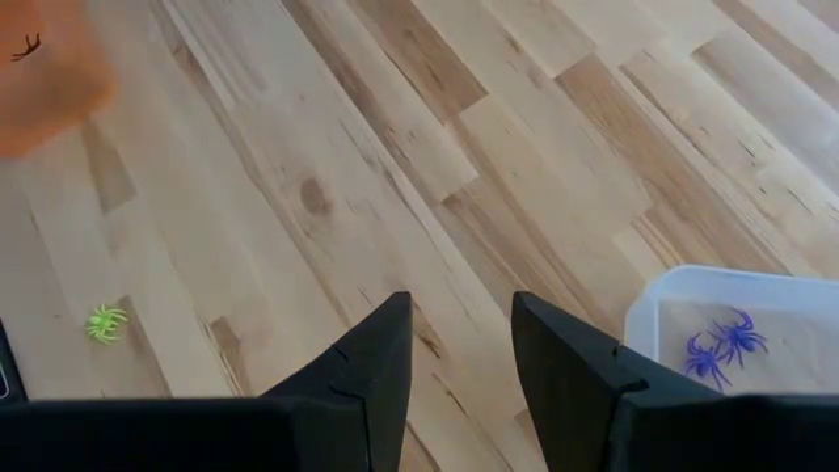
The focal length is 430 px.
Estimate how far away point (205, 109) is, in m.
0.347
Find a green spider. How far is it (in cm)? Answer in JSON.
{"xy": [106, 319], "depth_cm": 31.1}
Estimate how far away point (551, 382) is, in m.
0.080
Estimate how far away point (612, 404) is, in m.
0.059
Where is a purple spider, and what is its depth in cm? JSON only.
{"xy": [703, 359], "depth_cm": 25.9}
